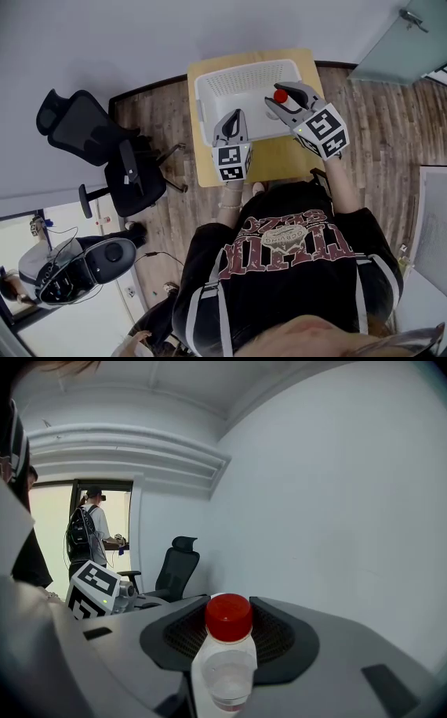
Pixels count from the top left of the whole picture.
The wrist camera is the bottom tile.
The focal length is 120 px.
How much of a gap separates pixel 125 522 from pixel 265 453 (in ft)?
6.038

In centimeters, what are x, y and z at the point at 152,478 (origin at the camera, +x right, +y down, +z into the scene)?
(-87.0, -72.6, 123.6)

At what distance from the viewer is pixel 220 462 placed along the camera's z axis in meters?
1.305

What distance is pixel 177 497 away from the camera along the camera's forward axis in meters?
1.427

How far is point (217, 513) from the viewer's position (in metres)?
1.428

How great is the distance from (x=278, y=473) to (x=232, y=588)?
1.150 metres

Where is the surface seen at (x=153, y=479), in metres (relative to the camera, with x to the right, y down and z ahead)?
(-0.861, -0.718, 1.244)

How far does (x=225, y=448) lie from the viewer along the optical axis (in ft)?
4.222

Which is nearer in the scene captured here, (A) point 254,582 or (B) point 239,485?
(A) point 254,582

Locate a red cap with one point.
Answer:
[228, 617]

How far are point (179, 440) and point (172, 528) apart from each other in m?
0.992

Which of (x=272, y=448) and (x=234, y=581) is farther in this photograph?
(x=234, y=581)

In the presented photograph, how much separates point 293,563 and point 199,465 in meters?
1.490

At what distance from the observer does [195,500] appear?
5.054ft

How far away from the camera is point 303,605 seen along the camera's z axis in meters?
0.589

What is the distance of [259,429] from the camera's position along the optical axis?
0.820 metres

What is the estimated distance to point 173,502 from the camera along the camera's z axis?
1.414m

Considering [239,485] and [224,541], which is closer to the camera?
[239,485]
